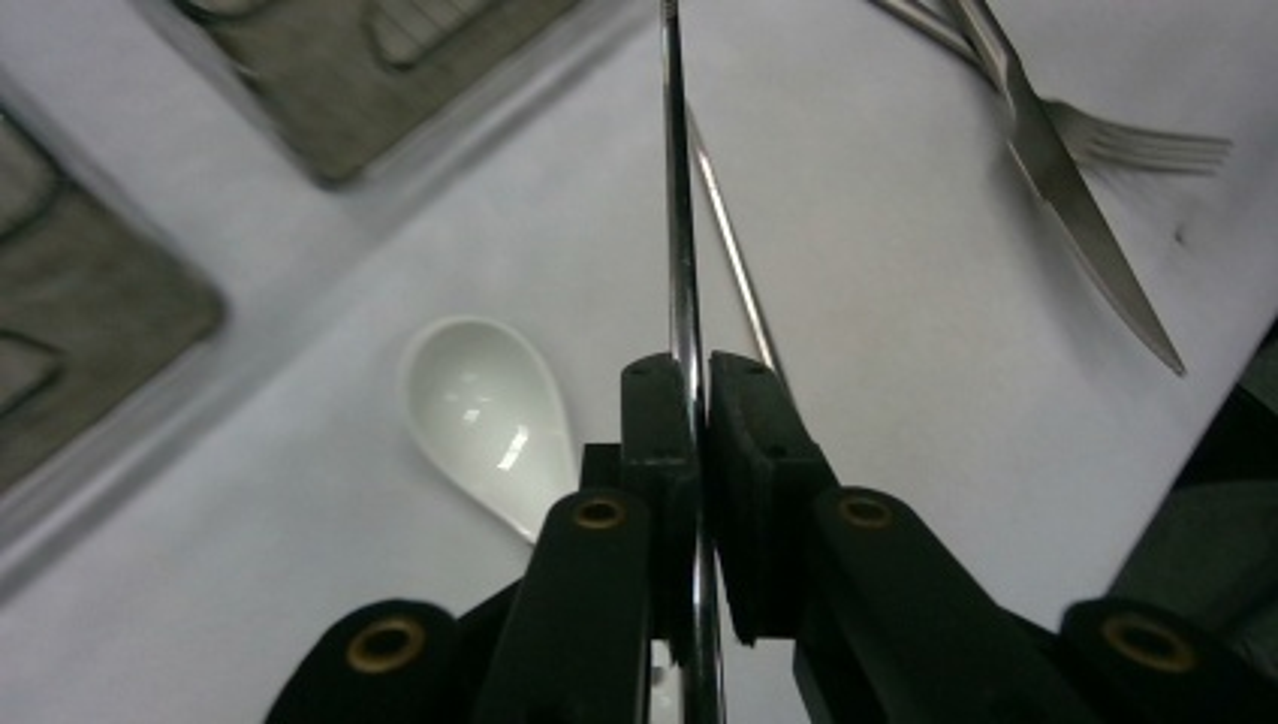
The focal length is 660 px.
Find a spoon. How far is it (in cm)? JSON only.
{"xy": [486, 414], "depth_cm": 20.4}
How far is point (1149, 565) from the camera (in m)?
0.216
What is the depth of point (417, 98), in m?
0.209
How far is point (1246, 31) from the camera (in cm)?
28.1
